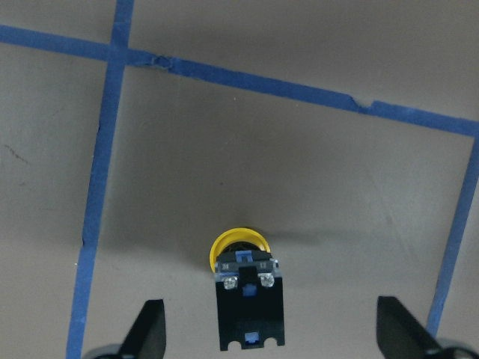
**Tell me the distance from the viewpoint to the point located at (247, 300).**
0.154 metres

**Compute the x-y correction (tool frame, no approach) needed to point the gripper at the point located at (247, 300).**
0.010 metres left, 0.005 metres up

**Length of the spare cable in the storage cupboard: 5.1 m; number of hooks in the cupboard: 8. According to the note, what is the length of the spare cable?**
The spare cable is 5.1 m long.

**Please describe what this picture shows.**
A dark rectangular object with blue parts overlaps a yellow ring on a greyish surface bearing lines of blue tape, with dark gripper parts visible at the lower edge.

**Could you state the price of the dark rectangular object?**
The photo does not show what the dark rectangular object cost, so I cannot tell.

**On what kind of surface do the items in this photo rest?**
A plain greyish surface marked with tape.

